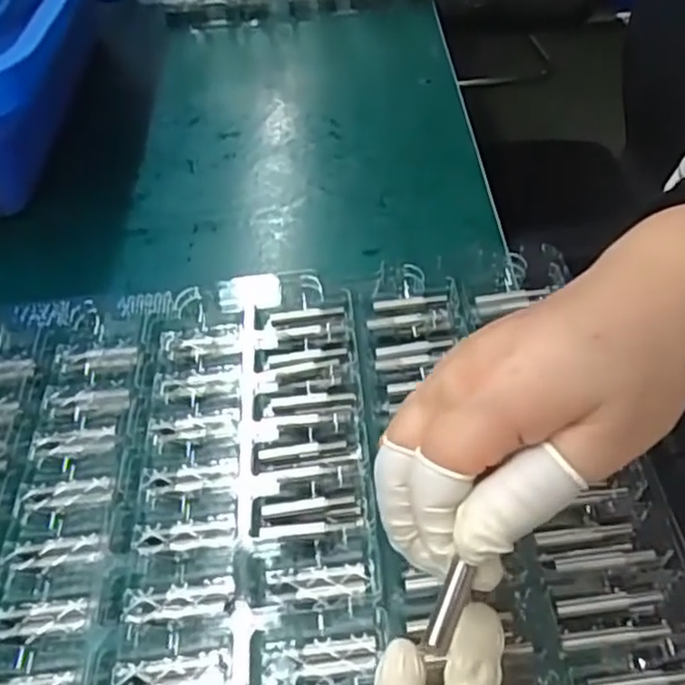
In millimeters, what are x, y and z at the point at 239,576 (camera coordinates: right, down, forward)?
(-43, 99, 299)

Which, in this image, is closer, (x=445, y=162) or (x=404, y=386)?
(x=404, y=386)

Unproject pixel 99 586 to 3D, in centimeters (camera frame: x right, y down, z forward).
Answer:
(-10.7, 10.7, 31.3)

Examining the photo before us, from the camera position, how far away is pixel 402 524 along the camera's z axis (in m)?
0.231

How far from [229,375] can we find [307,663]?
0.516ft

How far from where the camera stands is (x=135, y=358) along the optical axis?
0.395 metres

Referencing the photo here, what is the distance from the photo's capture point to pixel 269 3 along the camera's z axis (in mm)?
673

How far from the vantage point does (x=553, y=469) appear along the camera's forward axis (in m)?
0.203

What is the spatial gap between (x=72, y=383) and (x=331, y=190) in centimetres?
22.5

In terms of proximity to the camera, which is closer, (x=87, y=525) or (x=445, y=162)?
(x=87, y=525)

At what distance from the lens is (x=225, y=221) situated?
483mm

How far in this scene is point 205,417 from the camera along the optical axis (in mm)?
366

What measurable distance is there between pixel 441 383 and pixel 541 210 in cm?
105.9

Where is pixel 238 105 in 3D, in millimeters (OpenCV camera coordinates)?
(-90, -205, 594)

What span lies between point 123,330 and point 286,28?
42.1cm

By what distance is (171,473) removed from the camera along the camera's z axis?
0.346 meters

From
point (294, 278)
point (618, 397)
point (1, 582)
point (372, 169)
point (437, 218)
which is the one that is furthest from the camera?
point (372, 169)

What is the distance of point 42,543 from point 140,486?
0.048 m

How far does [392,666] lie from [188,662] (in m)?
0.103

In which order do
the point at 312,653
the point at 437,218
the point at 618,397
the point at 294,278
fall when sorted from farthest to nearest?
1. the point at 437,218
2. the point at 294,278
3. the point at 312,653
4. the point at 618,397

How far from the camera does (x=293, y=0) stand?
67.0 centimetres

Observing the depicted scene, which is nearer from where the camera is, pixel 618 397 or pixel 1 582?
pixel 618 397

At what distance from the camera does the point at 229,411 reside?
367 mm
